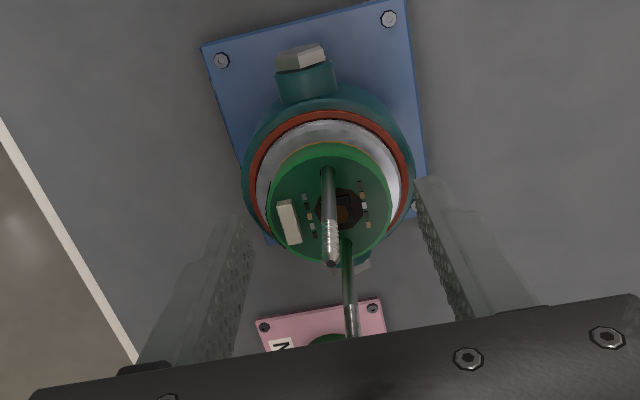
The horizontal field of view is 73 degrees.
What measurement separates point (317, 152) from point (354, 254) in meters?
0.047

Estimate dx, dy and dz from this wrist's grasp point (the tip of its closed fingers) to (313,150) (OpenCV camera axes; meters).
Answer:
(-0.007, -0.026, 0.000)

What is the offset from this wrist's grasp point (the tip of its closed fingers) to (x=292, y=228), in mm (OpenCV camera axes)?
(-15, 4, 5)

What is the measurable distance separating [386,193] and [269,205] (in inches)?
1.81

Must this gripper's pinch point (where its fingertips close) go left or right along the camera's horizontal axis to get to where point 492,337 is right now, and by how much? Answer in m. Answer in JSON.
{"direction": "right", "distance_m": 0.024}

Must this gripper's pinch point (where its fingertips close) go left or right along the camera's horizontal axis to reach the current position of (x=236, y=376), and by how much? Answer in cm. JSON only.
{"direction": "left", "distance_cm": 1.9}

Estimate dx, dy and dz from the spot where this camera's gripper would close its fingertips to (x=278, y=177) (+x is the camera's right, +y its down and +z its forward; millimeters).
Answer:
(-20, -16, 0)

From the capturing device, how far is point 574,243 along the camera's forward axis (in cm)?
29.7

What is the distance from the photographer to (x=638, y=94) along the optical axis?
251 mm

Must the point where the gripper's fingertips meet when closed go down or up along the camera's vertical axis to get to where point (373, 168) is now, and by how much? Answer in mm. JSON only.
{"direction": "up", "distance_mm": 19}

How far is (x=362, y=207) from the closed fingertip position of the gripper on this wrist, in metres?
0.015

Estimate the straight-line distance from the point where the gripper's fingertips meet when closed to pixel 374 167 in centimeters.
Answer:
2.6

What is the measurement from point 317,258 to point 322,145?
0.048 m

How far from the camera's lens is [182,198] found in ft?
0.926

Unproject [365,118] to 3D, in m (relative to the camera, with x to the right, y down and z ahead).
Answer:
(0.018, -0.033, 0.175)

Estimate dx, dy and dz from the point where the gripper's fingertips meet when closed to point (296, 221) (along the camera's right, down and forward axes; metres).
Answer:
(-0.013, 0.001, 0.004)

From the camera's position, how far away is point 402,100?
0.241 metres

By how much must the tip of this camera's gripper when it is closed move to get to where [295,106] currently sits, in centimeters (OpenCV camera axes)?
(-1.4, -4.5, 1.2)

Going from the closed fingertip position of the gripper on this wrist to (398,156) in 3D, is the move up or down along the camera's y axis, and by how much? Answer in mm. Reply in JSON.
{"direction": "up", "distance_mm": 25}

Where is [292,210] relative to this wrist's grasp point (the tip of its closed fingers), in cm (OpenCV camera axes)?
(-1.5, -0.3, 0.1)
